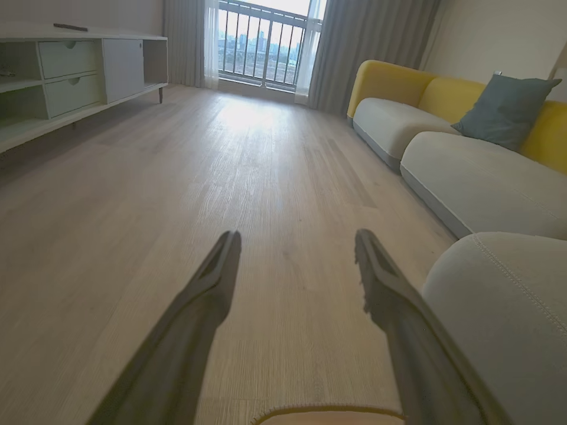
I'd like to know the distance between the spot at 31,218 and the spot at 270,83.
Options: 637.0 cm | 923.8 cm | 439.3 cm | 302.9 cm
302.9 cm
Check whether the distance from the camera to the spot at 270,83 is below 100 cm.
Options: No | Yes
No
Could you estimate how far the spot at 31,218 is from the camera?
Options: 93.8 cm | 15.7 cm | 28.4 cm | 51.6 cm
93.8 cm
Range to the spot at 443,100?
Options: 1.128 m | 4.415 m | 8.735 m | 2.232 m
2.232 m
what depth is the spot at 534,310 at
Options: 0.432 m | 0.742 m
0.432 m
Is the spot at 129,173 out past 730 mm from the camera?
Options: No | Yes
Yes
